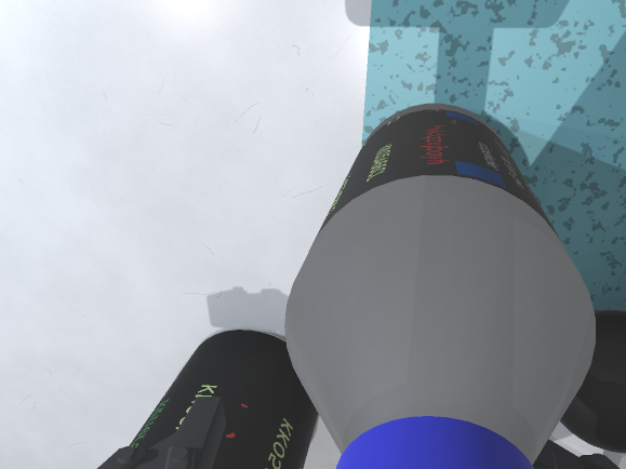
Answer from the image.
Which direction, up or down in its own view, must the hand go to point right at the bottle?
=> In the camera picture, the vertical way to aim at the bottle is up.
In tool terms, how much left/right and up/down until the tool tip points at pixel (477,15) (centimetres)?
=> Lining up the fingers on pixel (477,15) means moving them 4.1 cm to the right and 11.5 cm up.
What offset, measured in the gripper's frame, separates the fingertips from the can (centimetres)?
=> Seen from the gripper's frame, the fingertips reach the can by moving 4.3 cm to the left, 3.3 cm down and 2.4 cm forward.
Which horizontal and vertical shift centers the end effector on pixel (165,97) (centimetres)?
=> The end effector points straight at pixel (165,97) after shifting 8.3 cm to the left and 8.3 cm up.
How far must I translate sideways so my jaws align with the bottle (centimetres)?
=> I need to move sideways to line up with the bottle, and the move is 1.2 cm to the right.
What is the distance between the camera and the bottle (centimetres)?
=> Measured from the camera, the bottle is 7.9 cm away.
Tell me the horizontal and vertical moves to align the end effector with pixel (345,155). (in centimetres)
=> Before approaching pixel (345,155), the arm must first move 0.7 cm to the left and 6.2 cm up.
